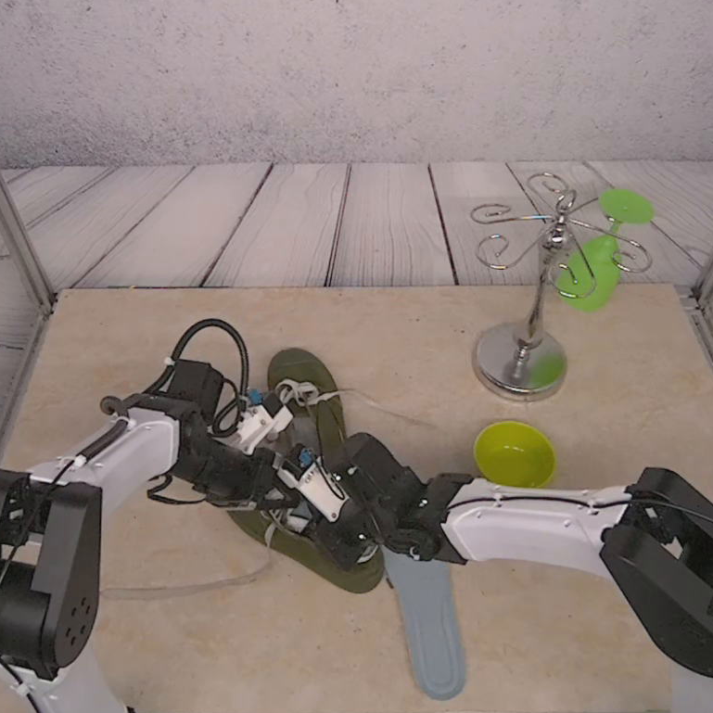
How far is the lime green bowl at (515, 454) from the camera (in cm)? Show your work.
Physical span ≈ 11.4 cm
Edges: (474, 454), (556, 454)
Span in pixels = 556 - 474 = 82 px
Focal length ≈ 700 px
Distance from the camera = focal length * physical span / span in pixels = 700 * 11.4 / 82 = 97.3 cm
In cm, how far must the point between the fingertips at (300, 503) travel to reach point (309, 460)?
10.8
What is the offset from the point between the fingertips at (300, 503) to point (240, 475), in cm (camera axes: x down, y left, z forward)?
-5.0, 6.6, -7.3
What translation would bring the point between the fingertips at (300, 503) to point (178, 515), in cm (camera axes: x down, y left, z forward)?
3.6, 17.3, 8.5
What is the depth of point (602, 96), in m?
1.00
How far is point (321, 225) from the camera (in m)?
1.16
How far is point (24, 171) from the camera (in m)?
1.08
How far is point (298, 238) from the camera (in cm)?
118.5
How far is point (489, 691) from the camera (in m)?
0.82
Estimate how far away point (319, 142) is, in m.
1.05
